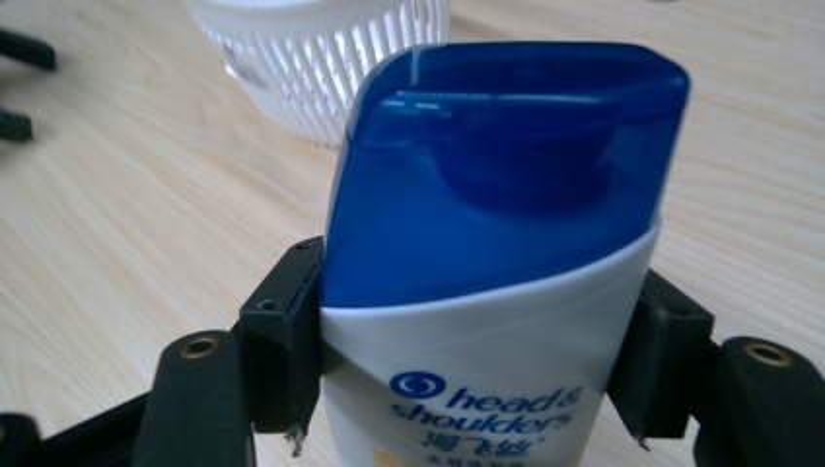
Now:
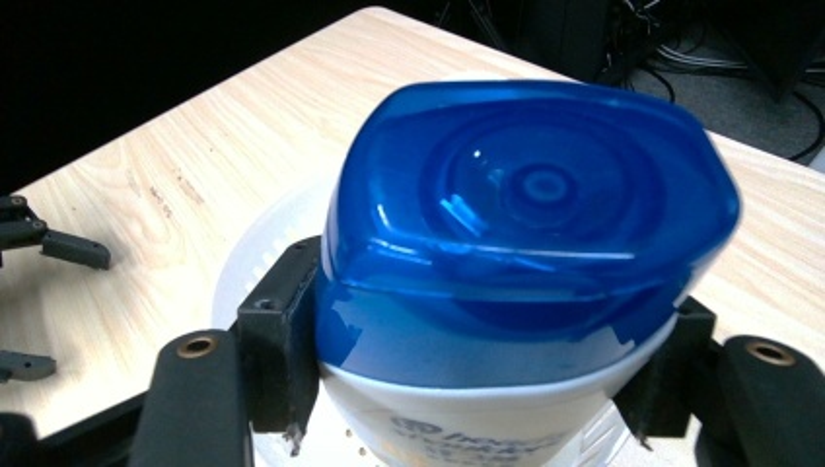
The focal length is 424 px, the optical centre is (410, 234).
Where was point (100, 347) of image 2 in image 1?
[68, 119]
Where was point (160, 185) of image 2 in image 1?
[86, 10]
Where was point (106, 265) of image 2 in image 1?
[52, 63]
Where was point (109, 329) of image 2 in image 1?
[73, 108]
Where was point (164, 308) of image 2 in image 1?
[118, 85]
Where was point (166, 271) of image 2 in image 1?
[112, 63]
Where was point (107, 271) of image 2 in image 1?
[55, 69]
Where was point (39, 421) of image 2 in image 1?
[31, 169]
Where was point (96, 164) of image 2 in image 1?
[10, 4]
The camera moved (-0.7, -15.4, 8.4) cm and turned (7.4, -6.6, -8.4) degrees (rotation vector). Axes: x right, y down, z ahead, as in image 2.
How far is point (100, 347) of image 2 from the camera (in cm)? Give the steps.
Same point in image 1: (68, 119)
Lens distortion: small
With the camera's turn undone = (68, 119) rotated by (-7.4, 6.6, 8.4) degrees = (165, 143)
Shift in y = 143 − 347 = -204 px
Pixels from centre = 143 − 234 = -91 px
Depth = (focal length × move down − pixels from centre × move ahead) ÷ shift = (424 × (-15.4) − (-91) × 8.4) ÷ (-204) = (-6529.6 − (-764.4)) ÷ (-204) = -5765.2 ÷ (-204) = 28.3 cm
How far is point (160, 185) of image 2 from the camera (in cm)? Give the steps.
Same point in image 1: (86, 10)
Lens distortion: small
With the camera's turn undone = (86, 10) rotated by (-7.4, 6.6, 8.4) degrees = (200, 53)
Shift in y = 53 − 185 = -132 px
Pixels from centre = 53 − 234 = -181 px
Depth = (focal length × move down − pixels from centre × move ahead) ÷ shift = (424 × (-15.4) − (-181) × 8.4) ÷ (-132) = (-6529.6 − (-1520.4)) ÷ (-132) = -5009.2 ÷ (-132) = 37.9 cm
